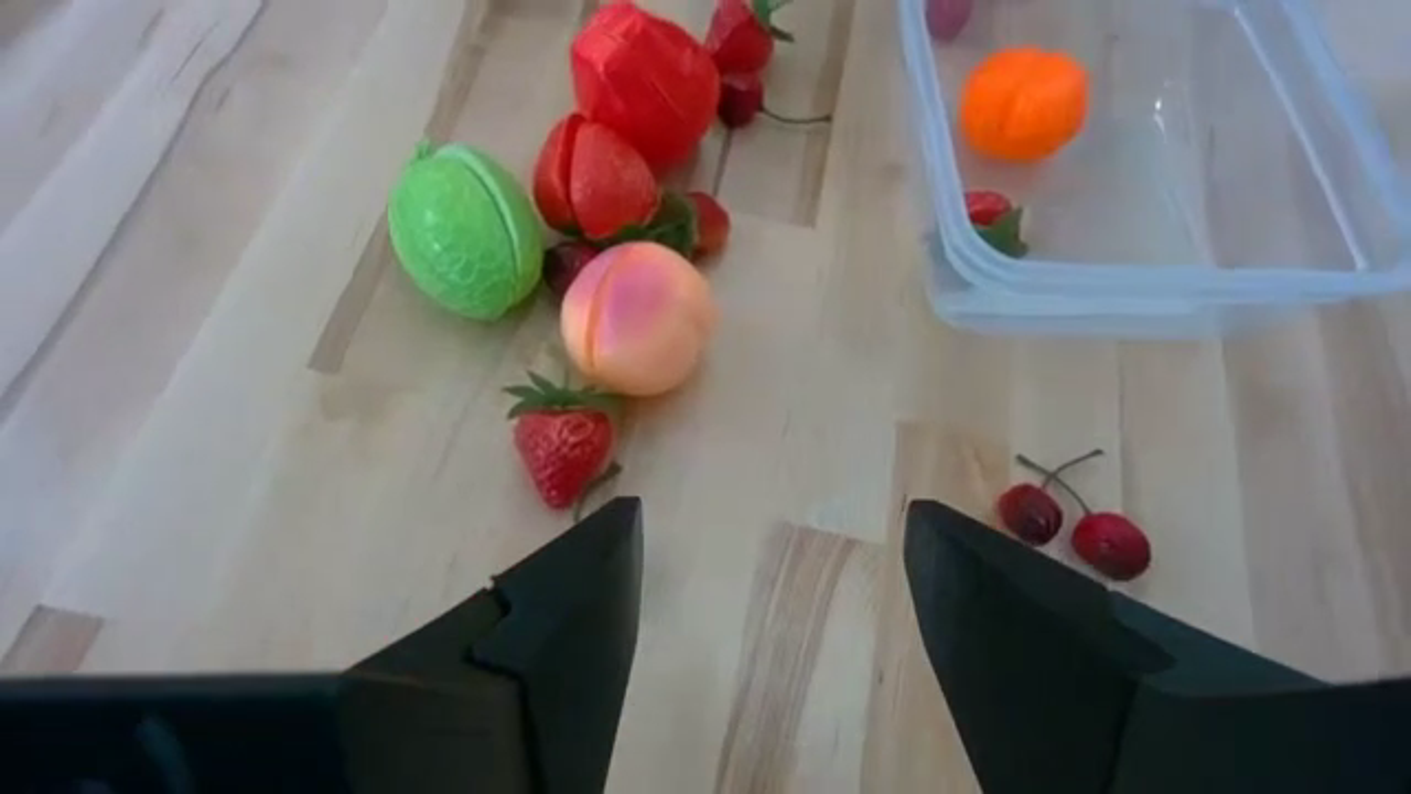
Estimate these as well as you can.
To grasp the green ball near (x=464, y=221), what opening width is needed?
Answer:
5.9 cm wide.
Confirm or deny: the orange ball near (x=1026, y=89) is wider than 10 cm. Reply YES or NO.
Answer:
NO
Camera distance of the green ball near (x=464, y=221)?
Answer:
Roughly 24.4 cm from the viewpoint.
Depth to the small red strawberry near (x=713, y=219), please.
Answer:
About 28.6 cm.
